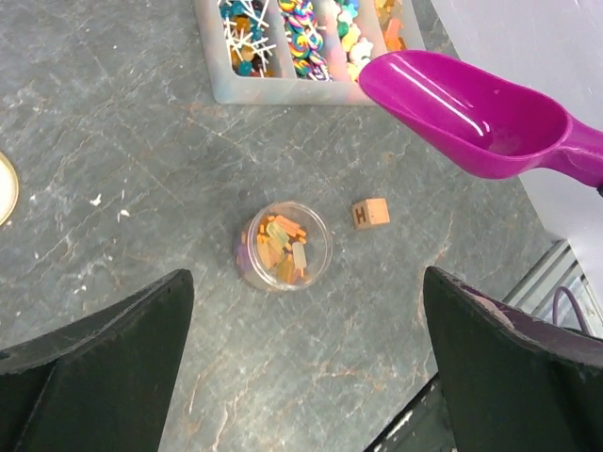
What depth does the camera see the spot at pixel x=350, y=102 at? Answer: 513 millimetres.
Tell me how far into the scene the spot at pixel x=444, y=349 sits, measured from the camera. Answer: 123 millimetres.
Is the spot at pixel x=273, y=44 farther from the camera than the spot at pixel x=415, y=257, or is it the other way around? Answer: The spot at pixel x=415, y=257.
